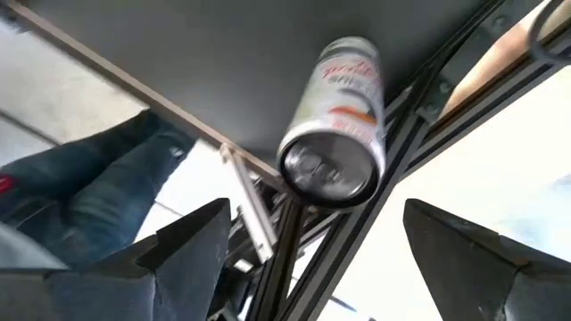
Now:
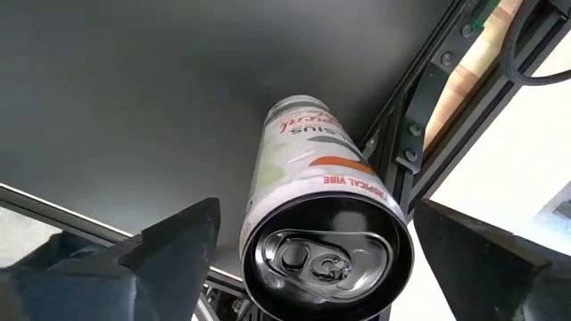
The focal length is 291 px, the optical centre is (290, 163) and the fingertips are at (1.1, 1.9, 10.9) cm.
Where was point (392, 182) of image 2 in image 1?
[408, 129]
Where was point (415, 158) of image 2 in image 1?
[434, 113]
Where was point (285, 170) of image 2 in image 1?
[314, 111]
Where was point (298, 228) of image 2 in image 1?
[314, 148]
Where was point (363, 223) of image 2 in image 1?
[354, 154]
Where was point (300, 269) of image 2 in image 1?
[311, 173]
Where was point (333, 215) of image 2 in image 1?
[336, 145]
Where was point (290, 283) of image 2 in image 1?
[304, 180]
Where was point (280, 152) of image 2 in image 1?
[316, 95]
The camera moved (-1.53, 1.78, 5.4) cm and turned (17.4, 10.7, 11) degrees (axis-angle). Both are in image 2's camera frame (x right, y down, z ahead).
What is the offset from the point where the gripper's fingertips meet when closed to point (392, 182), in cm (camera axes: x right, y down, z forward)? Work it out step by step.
Match in image 1: (408, 129)
Lens distortion: small
Without the rotation = (408, 129) rotated by (-17.4, -10.7, -11) degrees = (349, 201)
Disparity in x = 349 - 392 = -43 px
Pixels from centre = 349 - 290 = 59 px
Depth = (focal length × move right - pixels from centre × move ahead) / disparity = (291 × (-1.53) - 59 × 5.4) / (-43) = (-445.23 - 318.6) / (-43) = -763.83 / (-43) = 17.8 cm
Right of the camera = (x - centre x) × depth / focal length = (392 - 290) × 17.8 / 291 = 6.2 cm
Down from the camera = (y - centre y) × depth / focal length = (182 - 163) × 17.8 / 291 = 1.2 cm
Offset = (right, down, depth) - fingertips = (6.2, 1.2, 17.8) - (1.1, 1.9, 10.9) = (5.1, -0.7, 6.9) cm
Between the fingers? no
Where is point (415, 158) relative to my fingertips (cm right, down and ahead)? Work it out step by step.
Match in image 1: (434, 113)
Lens distortion: small
Without the rotation = (434, 113) rotated by (-17.4, -10.7, -11) degrees = (367, 183)
Disparity in x = 367 - 415 = -48 px
Pixels from centre = 367 - 290 = 77 px
Depth = (focal length × move right - pixels from centre × move ahead) / disparity = (291 × (-1.53) - 77 × 5.4) / (-48) = (-445.23 - 415.8) / (-48) = -861.03 / (-48) = 17.9 cm
Right of the camera = (x - centre x) × depth / focal length = (415 - 290) × 17.9 / 291 = 7.7 cm
Down from the camera = (y - centre y) × depth / focal length = (158 - 163) × 17.9 / 291 = -0.3 cm
Offset = (right, down, depth) - fingertips = (7.7, -0.3, 17.9) - (1.1, 1.9, 10.9) = (6.6, -2.2, 7.0) cm
Between the fingers? no
